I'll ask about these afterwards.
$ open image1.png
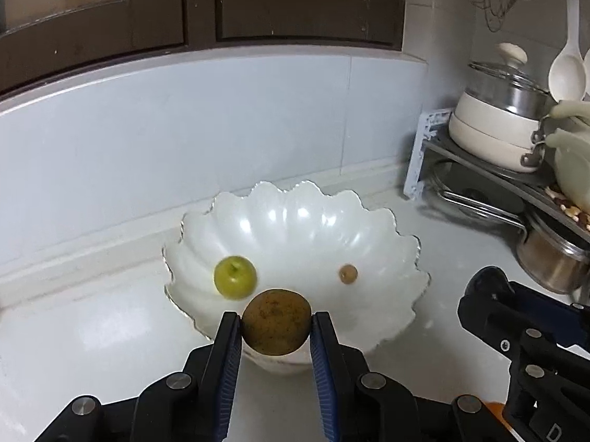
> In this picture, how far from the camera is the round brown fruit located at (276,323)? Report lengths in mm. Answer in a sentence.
The camera sees the round brown fruit located at (276,323) at a depth of 111 mm.
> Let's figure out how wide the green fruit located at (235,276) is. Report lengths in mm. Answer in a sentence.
To fit around the green fruit located at (235,276), the fingers should spread 48 mm.
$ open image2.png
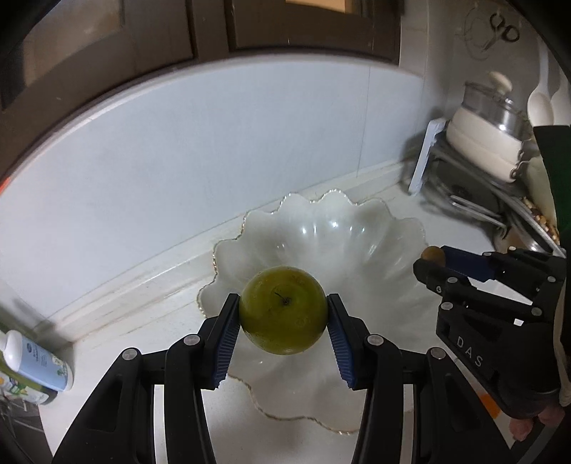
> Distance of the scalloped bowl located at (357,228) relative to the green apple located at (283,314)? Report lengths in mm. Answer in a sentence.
In the real scene, the green apple located at (283,314) and the scalloped bowl located at (357,228) are separated by 233 mm, point to point.
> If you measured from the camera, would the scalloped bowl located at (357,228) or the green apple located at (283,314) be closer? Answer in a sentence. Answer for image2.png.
Out of the scalloped bowl located at (357,228) and the green apple located at (283,314), closest to the camera is the green apple.
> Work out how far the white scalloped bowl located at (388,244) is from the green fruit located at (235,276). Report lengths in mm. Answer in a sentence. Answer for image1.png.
Taking depth into account, the white scalloped bowl located at (388,244) and the green fruit located at (235,276) are 190 mm apart.
